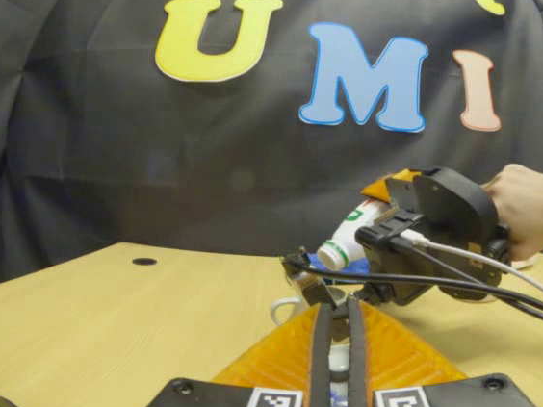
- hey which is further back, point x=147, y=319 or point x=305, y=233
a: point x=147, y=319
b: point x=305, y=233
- b
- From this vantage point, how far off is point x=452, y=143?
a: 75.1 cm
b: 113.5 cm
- a
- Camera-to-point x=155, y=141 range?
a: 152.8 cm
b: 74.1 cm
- b
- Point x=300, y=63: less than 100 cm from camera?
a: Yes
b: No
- a
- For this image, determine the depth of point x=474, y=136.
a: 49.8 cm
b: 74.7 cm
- b
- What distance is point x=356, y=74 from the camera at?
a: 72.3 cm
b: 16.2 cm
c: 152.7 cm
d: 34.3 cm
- a
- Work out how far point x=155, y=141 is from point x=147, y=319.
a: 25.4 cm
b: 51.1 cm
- b
